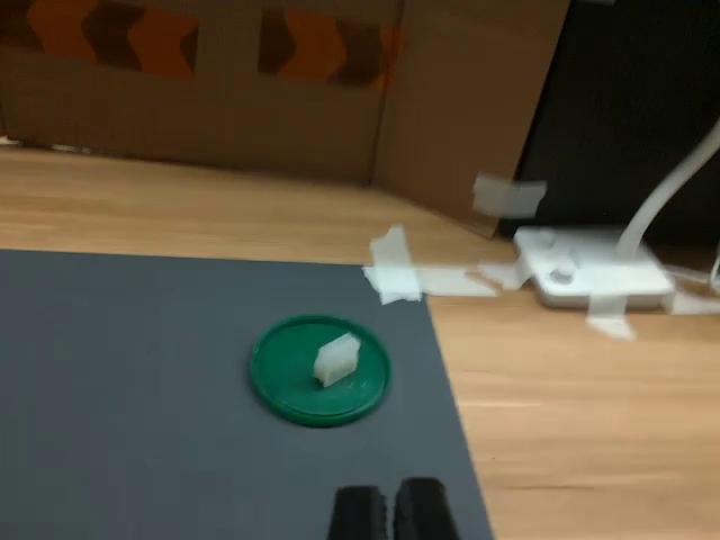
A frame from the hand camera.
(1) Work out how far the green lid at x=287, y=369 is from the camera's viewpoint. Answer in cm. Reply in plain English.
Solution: The green lid at x=287, y=369 has a depth from the camera of 41 centimetres.
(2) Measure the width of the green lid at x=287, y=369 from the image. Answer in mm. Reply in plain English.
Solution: The real width of the green lid at x=287, y=369 is roughly 86 millimetres.
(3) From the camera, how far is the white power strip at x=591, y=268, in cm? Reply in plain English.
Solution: The camera sees the white power strip at x=591, y=268 at a depth of 52 centimetres.
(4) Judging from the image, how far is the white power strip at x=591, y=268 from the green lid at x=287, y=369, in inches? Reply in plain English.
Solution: The 3D distance between the white power strip at x=591, y=268 and the green lid at x=287, y=369 comes to 10 inches.
